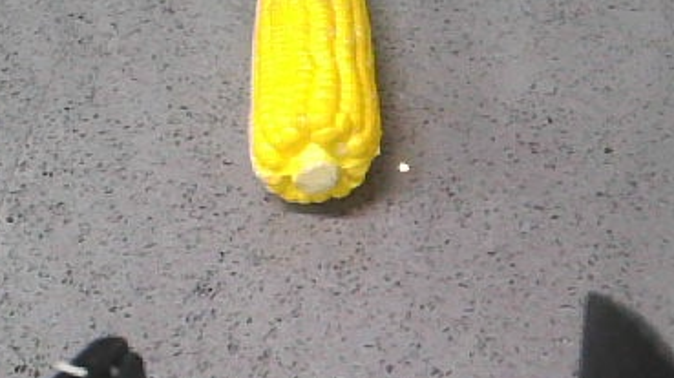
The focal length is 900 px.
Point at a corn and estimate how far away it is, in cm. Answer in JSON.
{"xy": [313, 72], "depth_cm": 32.4}
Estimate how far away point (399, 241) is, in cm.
33.2
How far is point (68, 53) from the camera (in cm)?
40.7
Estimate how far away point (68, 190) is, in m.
0.350
